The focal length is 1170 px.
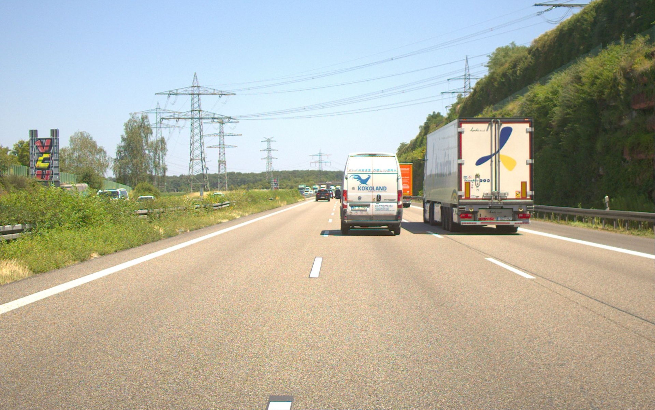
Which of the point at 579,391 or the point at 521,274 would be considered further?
the point at 521,274

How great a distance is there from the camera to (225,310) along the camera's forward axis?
14509 mm

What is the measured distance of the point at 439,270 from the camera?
21785 mm

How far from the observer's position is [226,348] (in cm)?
1106

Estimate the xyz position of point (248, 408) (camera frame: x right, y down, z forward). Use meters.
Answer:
(-0.53, 1.41, 8.04)

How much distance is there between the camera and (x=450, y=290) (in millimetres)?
17589

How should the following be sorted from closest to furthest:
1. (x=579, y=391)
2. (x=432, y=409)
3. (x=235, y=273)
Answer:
(x=432, y=409)
(x=579, y=391)
(x=235, y=273)

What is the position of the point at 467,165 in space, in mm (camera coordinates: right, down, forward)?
(4865, -1195, 39950)

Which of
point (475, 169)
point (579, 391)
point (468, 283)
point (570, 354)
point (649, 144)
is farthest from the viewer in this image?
point (649, 144)

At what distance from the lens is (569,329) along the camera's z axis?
41.9ft

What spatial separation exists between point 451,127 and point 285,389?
37.4 meters

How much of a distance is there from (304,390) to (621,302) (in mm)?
7971

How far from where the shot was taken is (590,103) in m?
66.4

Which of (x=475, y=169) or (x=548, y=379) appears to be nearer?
(x=548, y=379)

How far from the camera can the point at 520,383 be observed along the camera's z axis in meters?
9.19

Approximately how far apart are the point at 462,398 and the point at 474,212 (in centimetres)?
3126

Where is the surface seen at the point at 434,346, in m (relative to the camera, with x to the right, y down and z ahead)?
(1.05, 1.40, 11.33)

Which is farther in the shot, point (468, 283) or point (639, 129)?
point (639, 129)

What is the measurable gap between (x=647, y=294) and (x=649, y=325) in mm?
4044

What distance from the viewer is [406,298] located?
16.3 m

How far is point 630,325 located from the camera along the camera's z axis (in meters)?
13.2

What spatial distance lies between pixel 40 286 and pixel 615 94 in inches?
1891

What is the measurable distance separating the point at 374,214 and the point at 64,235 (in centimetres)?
1366
